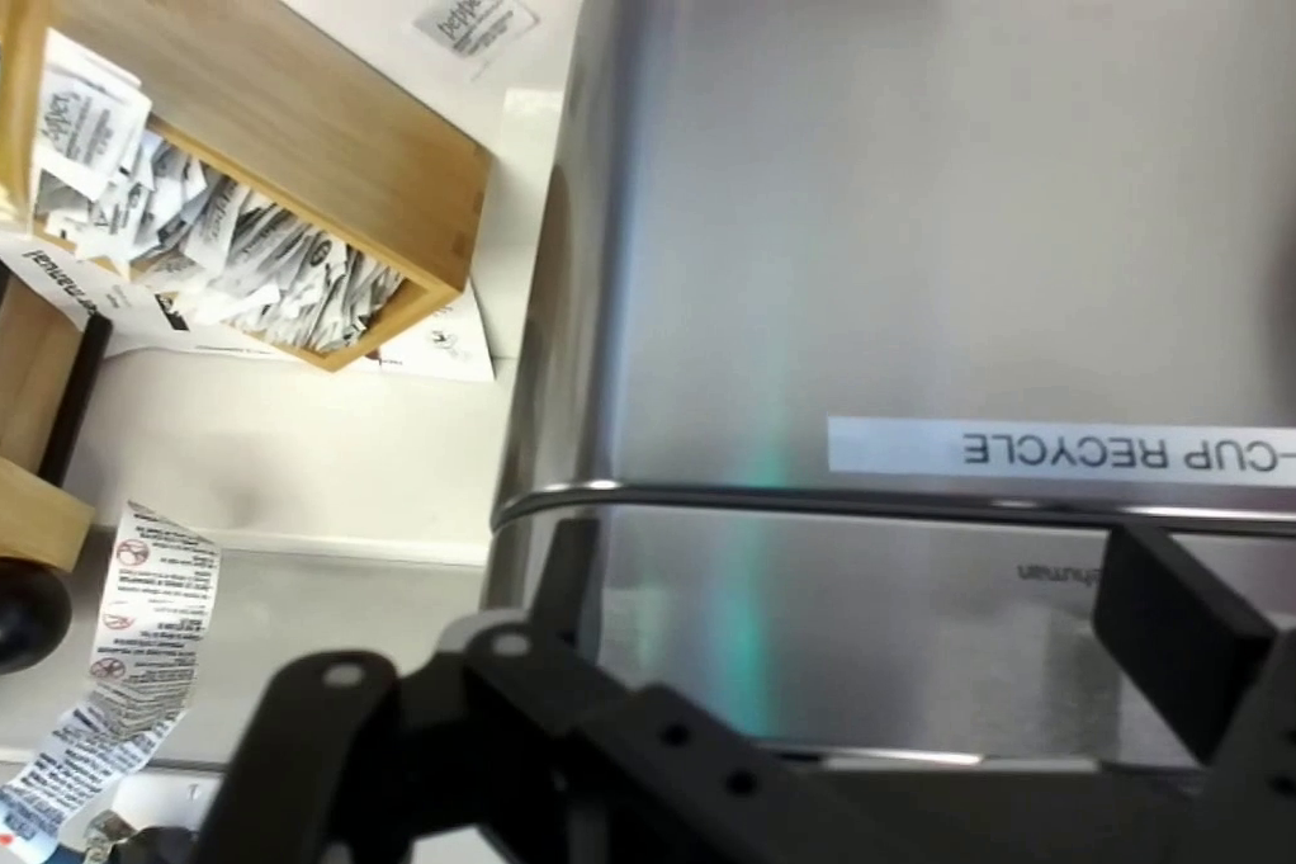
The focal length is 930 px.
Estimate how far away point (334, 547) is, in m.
0.432
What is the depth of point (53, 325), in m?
0.423
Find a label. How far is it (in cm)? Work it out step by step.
Position in the image: (104, 740)
Endpoints: (40, 846), (192, 535)
Size in pixels = √((192 - 40)² + (846 - 535)²) = 346 px
Real size ≈ 12.4 cm
Distance from the camera = focal length · real size / size in pixels = 930 · 12.4 / 346 = 33.3 cm
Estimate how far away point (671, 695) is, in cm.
9.8
